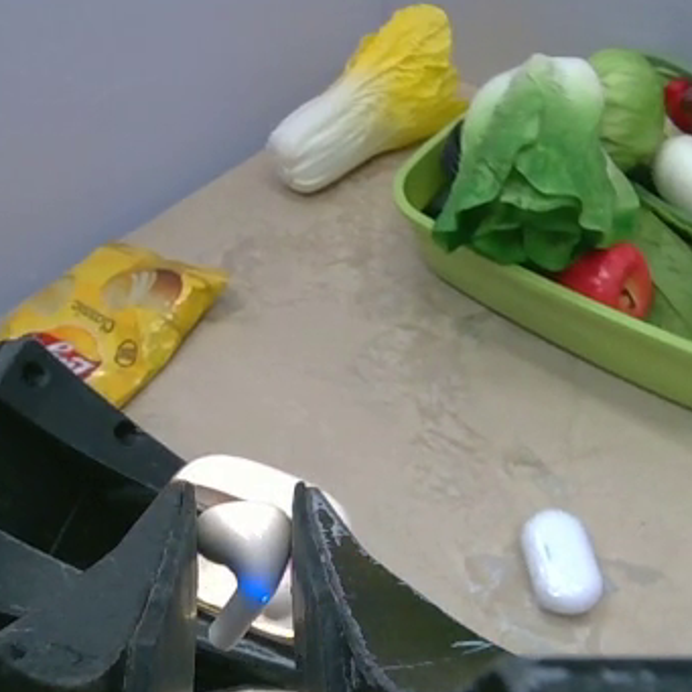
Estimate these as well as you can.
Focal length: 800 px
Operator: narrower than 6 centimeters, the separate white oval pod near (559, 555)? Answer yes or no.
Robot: Yes.
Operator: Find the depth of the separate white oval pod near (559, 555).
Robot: 47.5 centimeters.
